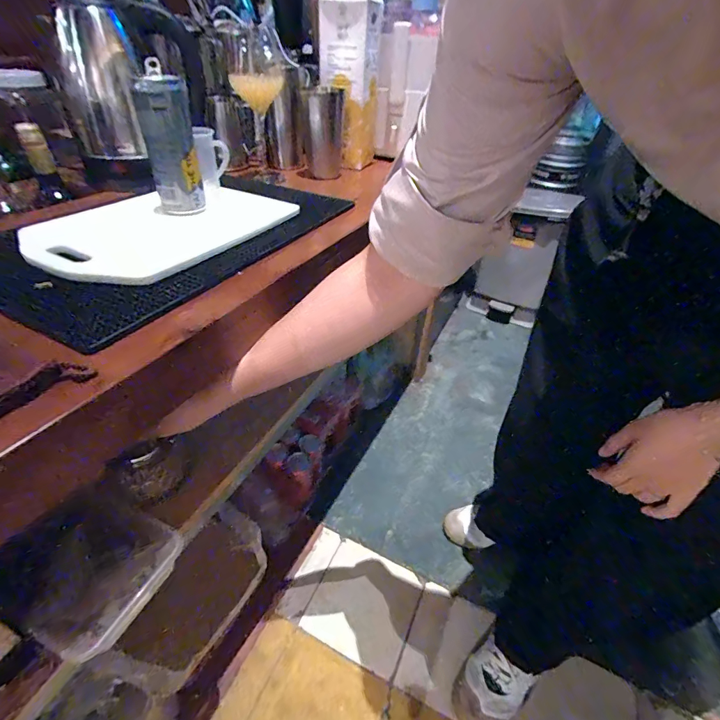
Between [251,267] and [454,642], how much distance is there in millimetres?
770

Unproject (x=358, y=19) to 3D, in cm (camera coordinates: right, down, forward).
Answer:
(-0.3, -56.7, 64.2)

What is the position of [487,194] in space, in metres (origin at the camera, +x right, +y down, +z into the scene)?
(0.092, -0.119, 0.278)

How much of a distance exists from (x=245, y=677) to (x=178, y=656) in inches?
8.00

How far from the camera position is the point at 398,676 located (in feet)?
2.280

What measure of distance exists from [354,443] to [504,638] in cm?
53.8

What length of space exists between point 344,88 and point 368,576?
0.950 meters

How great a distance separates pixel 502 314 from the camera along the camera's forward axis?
151.8 cm

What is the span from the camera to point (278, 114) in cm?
71.2

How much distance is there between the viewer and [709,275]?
38.0 cm

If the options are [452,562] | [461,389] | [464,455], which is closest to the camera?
[452,562]

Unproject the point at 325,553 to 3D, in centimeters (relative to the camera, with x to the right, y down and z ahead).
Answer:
(-7.6, 42.9, 85.7)

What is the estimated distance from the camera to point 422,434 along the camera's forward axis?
3.720ft

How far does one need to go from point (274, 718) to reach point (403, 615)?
278 mm

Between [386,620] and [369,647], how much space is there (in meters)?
0.056

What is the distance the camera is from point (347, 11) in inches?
24.98

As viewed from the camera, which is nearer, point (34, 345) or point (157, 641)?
point (34, 345)

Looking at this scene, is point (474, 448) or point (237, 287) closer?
point (237, 287)

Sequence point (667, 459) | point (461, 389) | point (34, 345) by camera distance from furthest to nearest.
point (461, 389) > point (667, 459) > point (34, 345)

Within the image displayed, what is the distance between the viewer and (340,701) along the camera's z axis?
26.31 inches

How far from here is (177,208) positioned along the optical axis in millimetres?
491

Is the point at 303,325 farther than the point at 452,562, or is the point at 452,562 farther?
the point at 452,562

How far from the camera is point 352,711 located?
657 millimetres
